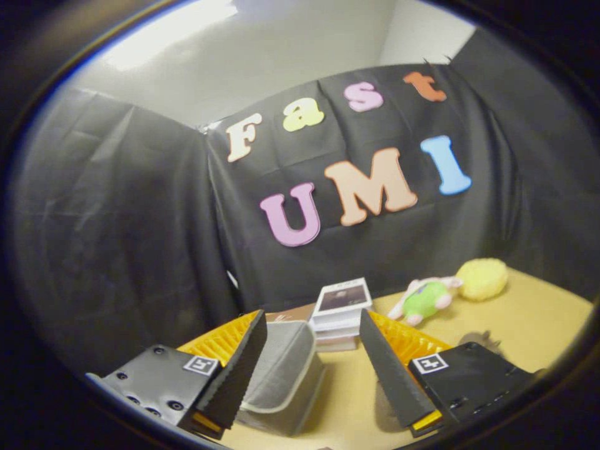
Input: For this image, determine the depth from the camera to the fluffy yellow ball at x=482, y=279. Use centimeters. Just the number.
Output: 38.0
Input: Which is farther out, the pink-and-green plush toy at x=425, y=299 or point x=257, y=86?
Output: point x=257, y=86
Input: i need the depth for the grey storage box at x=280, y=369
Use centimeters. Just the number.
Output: 21.6
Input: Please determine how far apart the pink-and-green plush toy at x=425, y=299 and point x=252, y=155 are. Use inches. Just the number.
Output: 46.9
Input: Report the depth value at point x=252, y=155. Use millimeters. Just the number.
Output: 1162
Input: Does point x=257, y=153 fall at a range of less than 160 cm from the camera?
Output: Yep.
